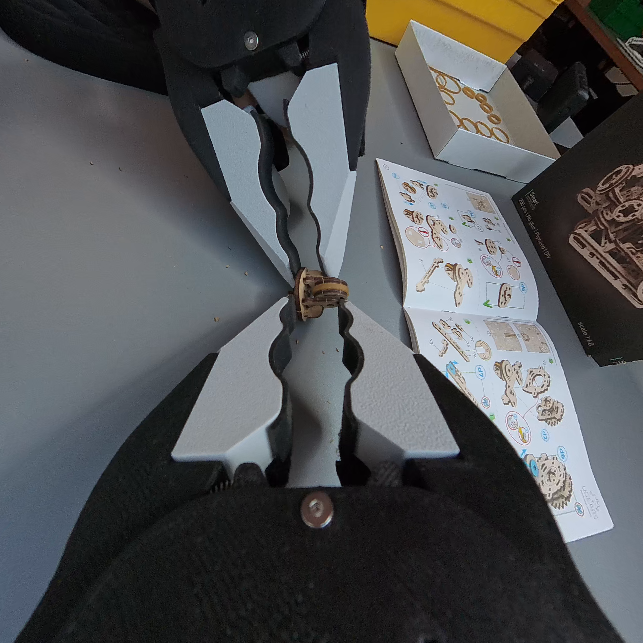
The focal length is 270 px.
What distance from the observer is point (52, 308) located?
12.5cm

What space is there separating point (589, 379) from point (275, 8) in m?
0.337

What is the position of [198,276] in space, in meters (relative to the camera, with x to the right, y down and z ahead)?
(-0.070, -0.026, 0.154)

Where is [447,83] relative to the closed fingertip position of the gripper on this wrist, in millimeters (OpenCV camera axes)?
(171, -308, 211)

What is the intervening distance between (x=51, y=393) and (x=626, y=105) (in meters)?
0.433

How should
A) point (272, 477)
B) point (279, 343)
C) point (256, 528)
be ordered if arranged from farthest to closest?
point (272, 477), point (279, 343), point (256, 528)

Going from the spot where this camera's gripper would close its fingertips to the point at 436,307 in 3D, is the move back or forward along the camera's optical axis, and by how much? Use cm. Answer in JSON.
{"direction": "forward", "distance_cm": 5.3}

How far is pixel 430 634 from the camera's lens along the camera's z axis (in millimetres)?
37

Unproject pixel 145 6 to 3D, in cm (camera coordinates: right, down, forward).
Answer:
(-12.5, -22.5, 19.2)

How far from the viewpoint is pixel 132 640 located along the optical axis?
37mm

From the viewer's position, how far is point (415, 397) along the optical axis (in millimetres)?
78

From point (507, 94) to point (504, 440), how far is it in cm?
51.3

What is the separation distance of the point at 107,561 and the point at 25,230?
6.42 inches

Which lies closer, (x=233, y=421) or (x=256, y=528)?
(x=256, y=528)

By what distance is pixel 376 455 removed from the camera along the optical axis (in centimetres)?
6.9

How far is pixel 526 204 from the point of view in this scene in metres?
0.298

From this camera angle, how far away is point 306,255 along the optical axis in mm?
185

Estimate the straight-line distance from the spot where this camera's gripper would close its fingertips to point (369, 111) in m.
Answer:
0.246

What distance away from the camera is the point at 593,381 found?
240mm

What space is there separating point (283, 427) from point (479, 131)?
17.36 inches

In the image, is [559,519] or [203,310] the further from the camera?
[559,519]

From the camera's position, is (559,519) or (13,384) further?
(559,519)

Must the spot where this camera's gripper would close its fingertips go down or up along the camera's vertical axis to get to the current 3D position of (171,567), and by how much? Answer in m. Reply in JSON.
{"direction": "down", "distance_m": 0.053}

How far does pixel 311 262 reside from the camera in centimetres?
18.4

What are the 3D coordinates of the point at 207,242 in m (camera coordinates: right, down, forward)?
(-0.069, -0.048, 0.164)

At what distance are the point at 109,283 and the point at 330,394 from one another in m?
0.130

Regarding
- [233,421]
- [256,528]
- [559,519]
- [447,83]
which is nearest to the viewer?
[256,528]
